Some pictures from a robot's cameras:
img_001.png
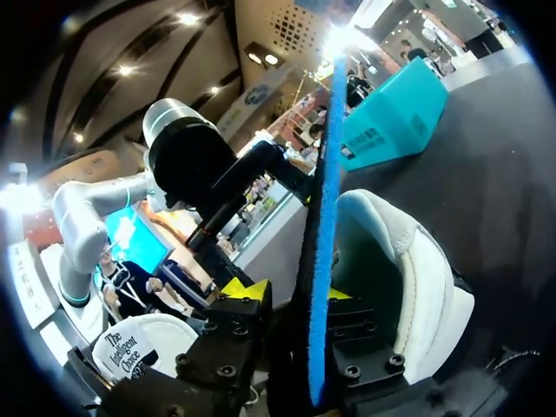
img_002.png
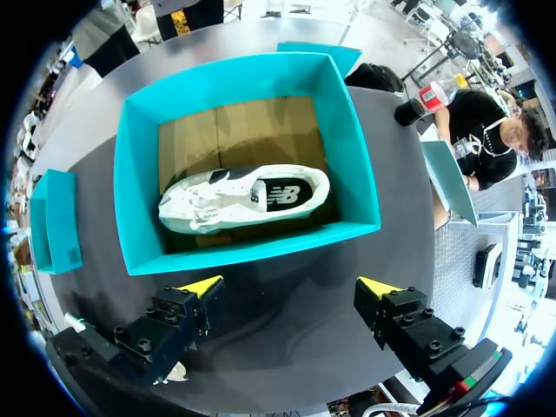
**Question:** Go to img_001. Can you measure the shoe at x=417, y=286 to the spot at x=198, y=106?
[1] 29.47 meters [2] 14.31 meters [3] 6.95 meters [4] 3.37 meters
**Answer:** 3

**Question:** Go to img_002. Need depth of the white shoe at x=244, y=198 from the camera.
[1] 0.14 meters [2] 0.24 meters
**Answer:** 2

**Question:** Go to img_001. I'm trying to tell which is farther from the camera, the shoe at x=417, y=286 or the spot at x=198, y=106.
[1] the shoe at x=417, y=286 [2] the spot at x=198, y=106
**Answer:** 2

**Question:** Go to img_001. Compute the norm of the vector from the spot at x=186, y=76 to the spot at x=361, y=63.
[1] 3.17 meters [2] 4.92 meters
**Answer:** 2

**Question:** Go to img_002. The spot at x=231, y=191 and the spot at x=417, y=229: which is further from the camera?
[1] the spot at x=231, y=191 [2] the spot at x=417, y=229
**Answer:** 2

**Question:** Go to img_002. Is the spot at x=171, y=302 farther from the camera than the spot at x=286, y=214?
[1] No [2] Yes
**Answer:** 1

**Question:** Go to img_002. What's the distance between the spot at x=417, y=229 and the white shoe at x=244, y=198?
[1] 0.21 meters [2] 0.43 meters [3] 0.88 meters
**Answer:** 2

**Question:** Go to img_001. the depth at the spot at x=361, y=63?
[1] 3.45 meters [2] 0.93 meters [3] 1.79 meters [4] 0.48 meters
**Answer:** 3

